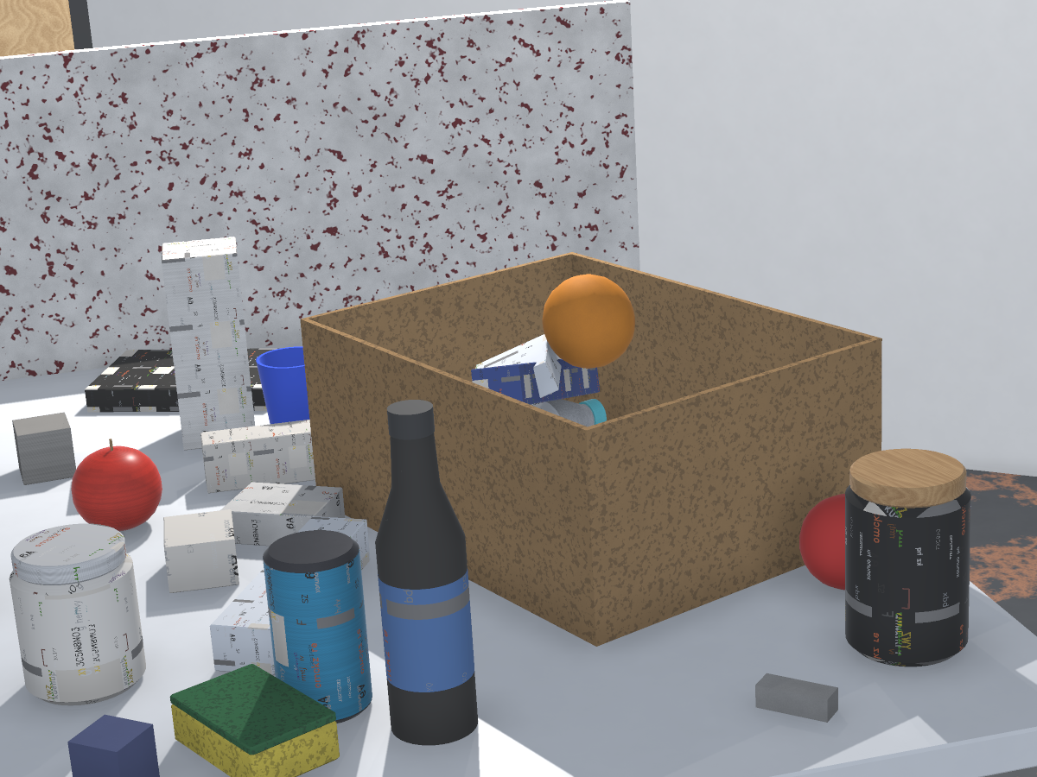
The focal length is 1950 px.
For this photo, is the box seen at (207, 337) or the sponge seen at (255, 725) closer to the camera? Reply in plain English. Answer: For the box seen at (207, 337) versus the sponge seen at (255, 725), closer to the camera is the sponge.
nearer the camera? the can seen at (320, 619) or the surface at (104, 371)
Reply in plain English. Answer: From the camera's viewpoint, the closer of the can seen at (320, 619) and the surface at (104, 371) is the can seen at (320, 619).
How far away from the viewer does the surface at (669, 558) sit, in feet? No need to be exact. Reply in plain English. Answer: The surface at (669, 558) lies at roughly 5 ft from the camera.
